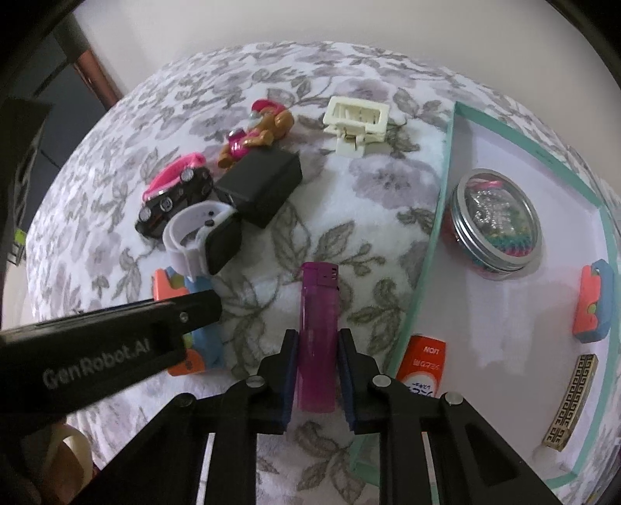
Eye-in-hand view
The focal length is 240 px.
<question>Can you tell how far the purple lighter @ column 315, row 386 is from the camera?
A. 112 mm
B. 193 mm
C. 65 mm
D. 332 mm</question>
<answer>A</answer>
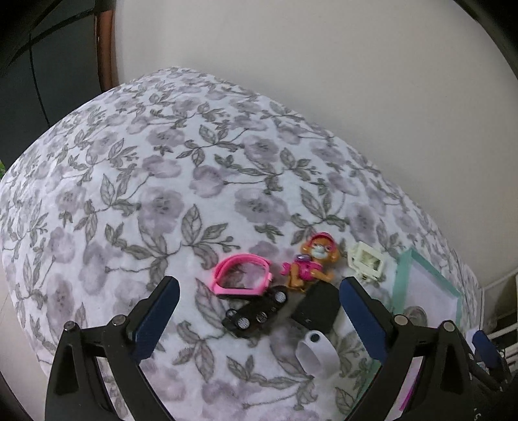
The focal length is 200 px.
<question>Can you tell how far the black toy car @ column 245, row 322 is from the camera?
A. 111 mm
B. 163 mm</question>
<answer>B</answer>
